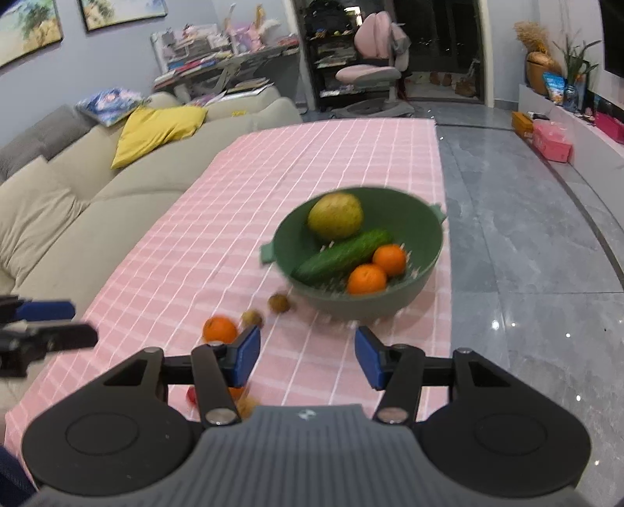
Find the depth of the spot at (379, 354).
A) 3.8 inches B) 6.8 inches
A
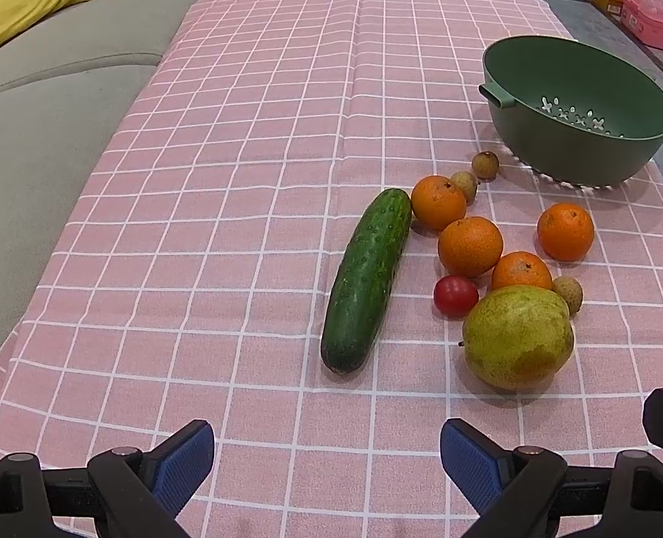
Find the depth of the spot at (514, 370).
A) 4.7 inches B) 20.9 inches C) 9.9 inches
C
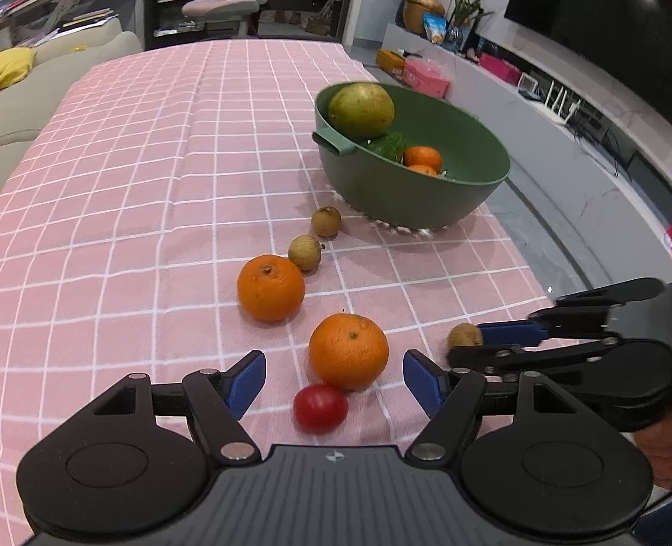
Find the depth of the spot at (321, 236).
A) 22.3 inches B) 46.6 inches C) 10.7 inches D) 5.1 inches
C
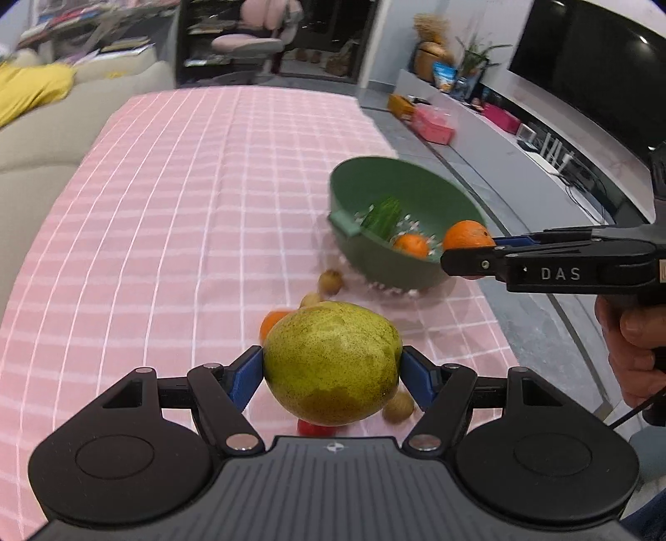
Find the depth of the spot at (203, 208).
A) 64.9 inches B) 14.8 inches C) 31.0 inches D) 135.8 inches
B
